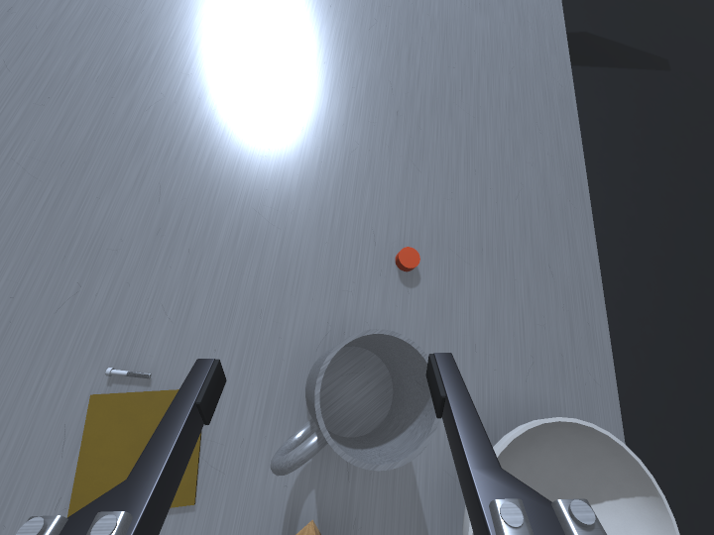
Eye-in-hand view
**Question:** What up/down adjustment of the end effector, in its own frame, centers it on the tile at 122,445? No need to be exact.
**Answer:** About 6 inches down.

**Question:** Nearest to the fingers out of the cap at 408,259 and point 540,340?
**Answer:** The cap at 408,259 is nearest.

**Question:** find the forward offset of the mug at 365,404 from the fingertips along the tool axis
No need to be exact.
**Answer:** Estimated 4 inches.

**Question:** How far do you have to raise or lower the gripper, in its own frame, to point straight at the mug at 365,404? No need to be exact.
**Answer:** I'd say 6 inches down.

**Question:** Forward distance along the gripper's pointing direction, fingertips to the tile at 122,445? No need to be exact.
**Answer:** 2 inches from the fingertips.

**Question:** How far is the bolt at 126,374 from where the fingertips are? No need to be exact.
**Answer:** Around 8 inches to the bolt at 126,374.

